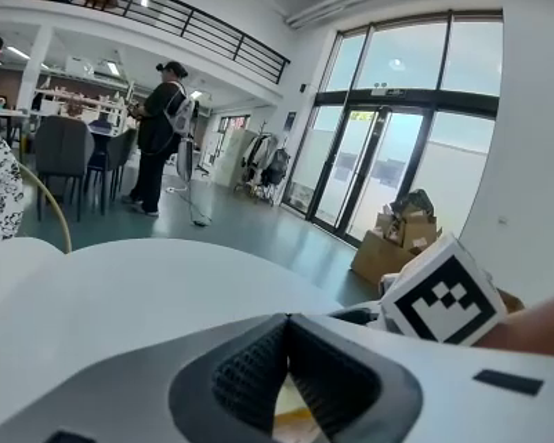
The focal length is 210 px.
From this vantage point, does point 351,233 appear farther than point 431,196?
Yes

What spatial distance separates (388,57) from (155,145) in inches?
152.02

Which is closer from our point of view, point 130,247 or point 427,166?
point 130,247

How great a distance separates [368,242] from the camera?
2.22 metres

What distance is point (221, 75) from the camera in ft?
11.89

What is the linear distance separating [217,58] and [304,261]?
161.69 inches

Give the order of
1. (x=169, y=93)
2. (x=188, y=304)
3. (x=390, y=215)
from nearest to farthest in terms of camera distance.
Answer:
(x=188, y=304) < (x=169, y=93) < (x=390, y=215)

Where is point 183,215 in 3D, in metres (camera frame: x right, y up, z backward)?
(-1.080, 0.059, -2.280)

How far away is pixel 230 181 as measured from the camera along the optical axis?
4.63 metres

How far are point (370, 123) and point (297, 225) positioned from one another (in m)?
2.11

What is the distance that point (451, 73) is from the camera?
6.573 ft

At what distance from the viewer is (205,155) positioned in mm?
5742

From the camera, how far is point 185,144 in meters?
1.77

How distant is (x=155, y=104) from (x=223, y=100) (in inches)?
167.71

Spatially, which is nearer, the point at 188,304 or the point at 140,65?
the point at 188,304

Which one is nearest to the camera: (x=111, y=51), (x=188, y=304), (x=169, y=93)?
(x=188, y=304)

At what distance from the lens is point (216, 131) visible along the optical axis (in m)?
5.64

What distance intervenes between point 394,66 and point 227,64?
3.14m

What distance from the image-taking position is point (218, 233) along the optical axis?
216.3 cm

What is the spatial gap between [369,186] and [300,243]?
1454mm

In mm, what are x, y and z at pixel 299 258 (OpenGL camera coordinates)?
(240, -408, -2241)

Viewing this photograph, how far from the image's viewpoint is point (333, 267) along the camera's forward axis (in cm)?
229.8

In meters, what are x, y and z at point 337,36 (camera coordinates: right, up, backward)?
(1.301, 3.972, -3.452)
